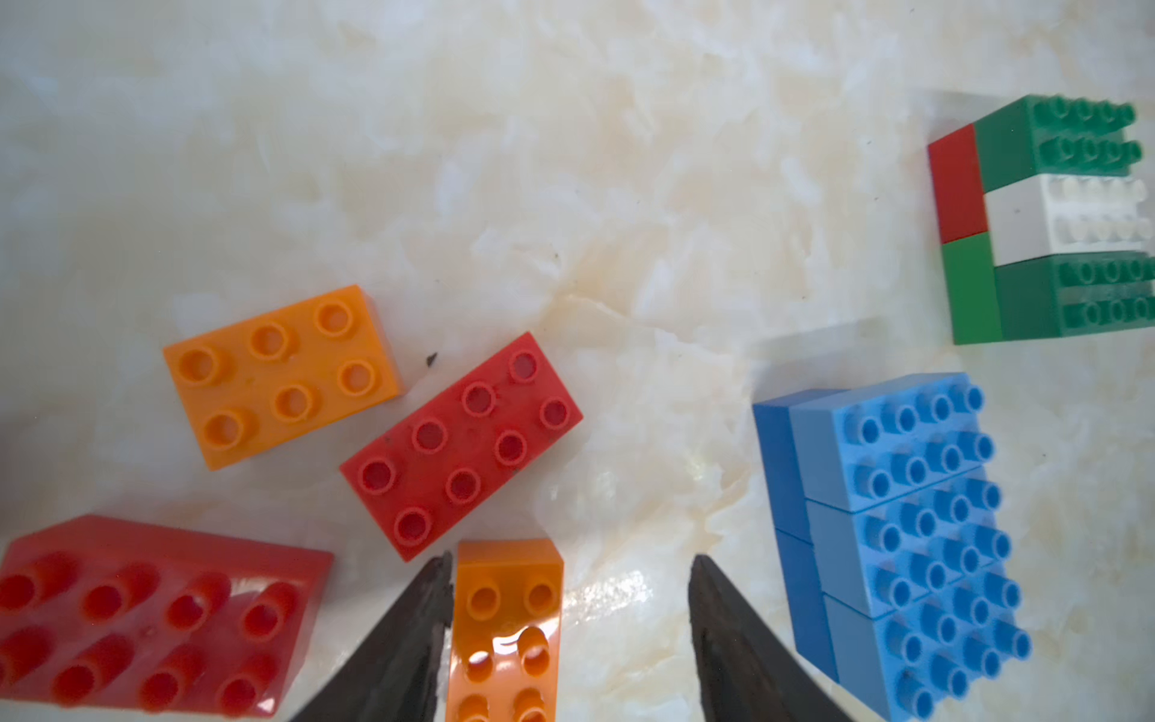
- width across the shorter orange brick at 281,375 (centimetres): 3.1
